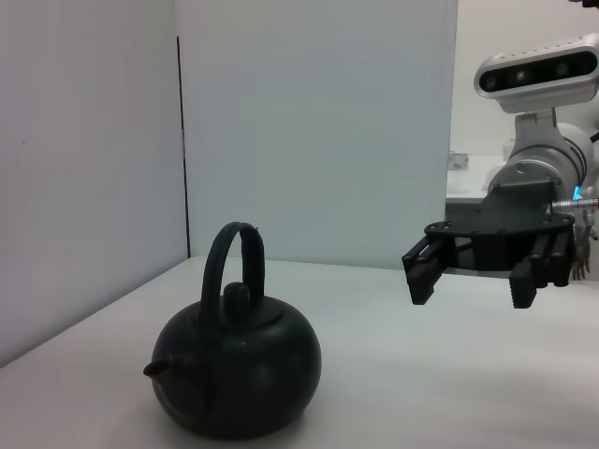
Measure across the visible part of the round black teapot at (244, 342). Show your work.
Real span ≈ 11.7 cm
Edge pixels: (186, 308), (317, 384)
Span in the image = √((317 − 186)² + (384 − 308)²) = 151 px
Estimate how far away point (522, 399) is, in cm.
48.1
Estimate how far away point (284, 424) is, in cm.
42.8
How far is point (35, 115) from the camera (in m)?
0.586
